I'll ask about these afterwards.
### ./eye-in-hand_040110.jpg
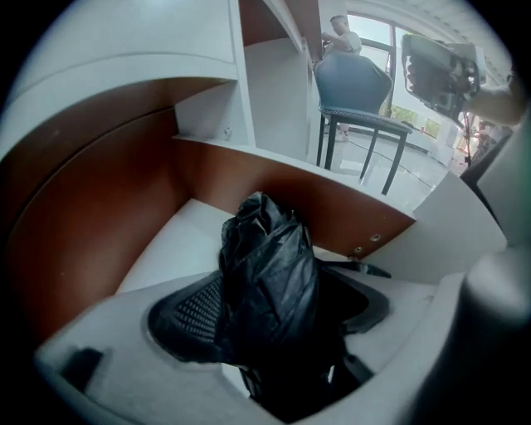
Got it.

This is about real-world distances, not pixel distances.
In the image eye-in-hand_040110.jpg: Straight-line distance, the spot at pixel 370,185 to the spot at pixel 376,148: 928 mm.
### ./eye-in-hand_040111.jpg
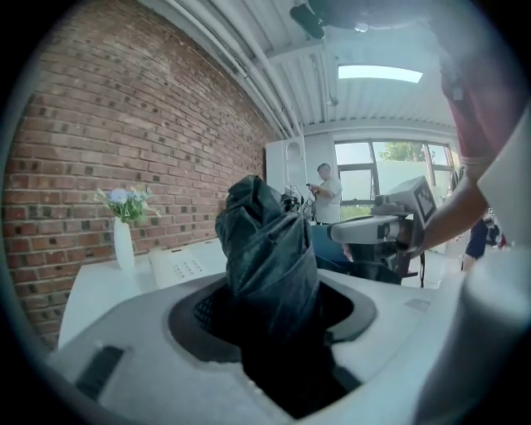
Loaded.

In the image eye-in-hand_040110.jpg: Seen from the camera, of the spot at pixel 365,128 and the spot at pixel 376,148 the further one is the spot at pixel 365,128.
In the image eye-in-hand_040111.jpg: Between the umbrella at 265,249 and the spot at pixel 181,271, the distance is 376 mm.
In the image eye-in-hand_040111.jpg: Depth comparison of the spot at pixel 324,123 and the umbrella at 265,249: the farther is the spot at pixel 324,123.
